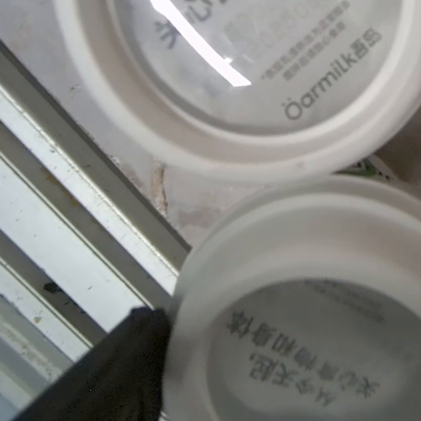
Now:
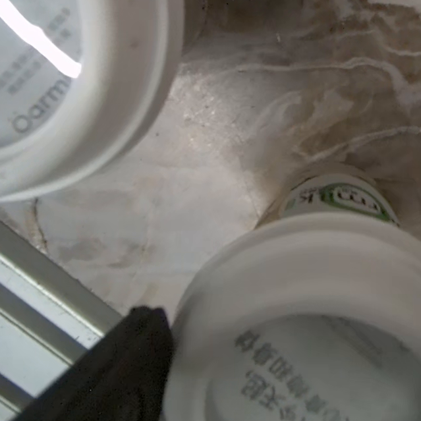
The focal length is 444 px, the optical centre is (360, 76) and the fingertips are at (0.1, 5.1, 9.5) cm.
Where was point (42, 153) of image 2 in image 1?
[341, 152]
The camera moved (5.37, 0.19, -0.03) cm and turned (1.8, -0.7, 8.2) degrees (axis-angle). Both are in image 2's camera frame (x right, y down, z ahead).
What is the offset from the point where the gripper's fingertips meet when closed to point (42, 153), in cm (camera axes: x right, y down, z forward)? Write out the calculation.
In image 1: (341, 152)
Lens distortion: small
Without the rotation = (341, 152) rotated by (-1.8, 0.7, -8.2) degrees = (358, 168)
Parallax in x = 358 − 42 = 316 px
Pixels from centre = 358 − 360 = -2 px
Depth = (focal length × move right − pixels from centre × move ahead) ÷ parallax = (444 × 5.37 − (-2) × (-0.03)) ÷ 316 = (2384.28 − 0.06) ÷ 316 = 2384.22 ÷ 316 = 7.5 cm
Right of the camera = (x − centre x) × depth ÷ focal length = (42 − 360) × 7.5 ÷ 444 = -5.4 cm
Down from the camera = (y − centre y) × depth ÷ focal length = (153 − 76) × 7.5 ÷ 444 = 1.3 cm
Offset = (right, down, depth) − fingertips = (-5.4, 1.3, 7.5) − (0.1, 5.1, 9.5) = (-5.5, -3.8, -2.0) cm
Is that point where the fingertips would close? no
